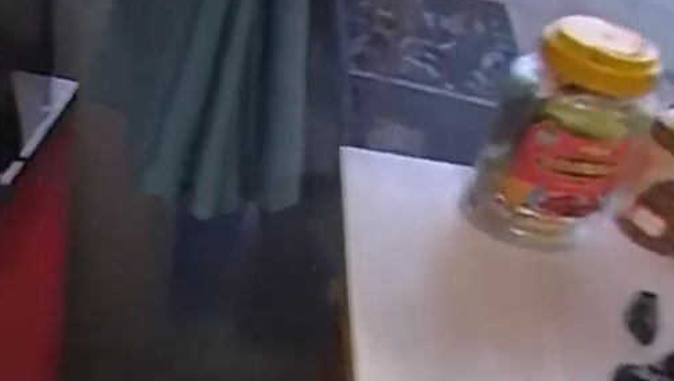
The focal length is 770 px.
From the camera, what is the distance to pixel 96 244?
2.853 feet

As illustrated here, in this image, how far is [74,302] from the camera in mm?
895

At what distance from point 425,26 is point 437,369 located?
0.98 meters

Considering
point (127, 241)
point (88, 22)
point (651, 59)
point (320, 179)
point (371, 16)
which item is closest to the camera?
point (651, 59)

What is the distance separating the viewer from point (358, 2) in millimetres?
1289

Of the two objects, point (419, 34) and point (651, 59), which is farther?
point (419, 34)

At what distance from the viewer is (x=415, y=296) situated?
572 mm

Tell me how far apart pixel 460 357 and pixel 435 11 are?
948 mm

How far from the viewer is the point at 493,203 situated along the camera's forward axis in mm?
619

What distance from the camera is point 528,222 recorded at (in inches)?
24.12

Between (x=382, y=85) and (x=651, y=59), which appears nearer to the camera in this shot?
(x=651, y=59)

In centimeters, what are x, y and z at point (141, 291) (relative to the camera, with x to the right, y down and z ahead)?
(-23.5, 12.2, 92.3)

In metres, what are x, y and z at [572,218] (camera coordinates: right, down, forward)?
(0.185, 0.022, 0.615)

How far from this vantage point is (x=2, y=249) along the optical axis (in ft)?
2.71

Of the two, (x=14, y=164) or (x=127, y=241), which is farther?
(x=127, y=241)

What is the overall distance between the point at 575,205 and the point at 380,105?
63.0 centimetres

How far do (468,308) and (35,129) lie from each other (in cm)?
45.0

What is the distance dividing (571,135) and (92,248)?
1.827 ft

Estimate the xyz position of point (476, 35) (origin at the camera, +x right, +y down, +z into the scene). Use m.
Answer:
(0.269, -0.297, 1.485)

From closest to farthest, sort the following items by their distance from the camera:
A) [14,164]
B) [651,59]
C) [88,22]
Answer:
1. [651,59]
2. [14,164]
3. [88,22]

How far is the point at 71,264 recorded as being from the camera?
873 millimetres

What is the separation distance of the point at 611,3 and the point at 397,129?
523 mm

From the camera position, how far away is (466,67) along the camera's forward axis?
1.37 m
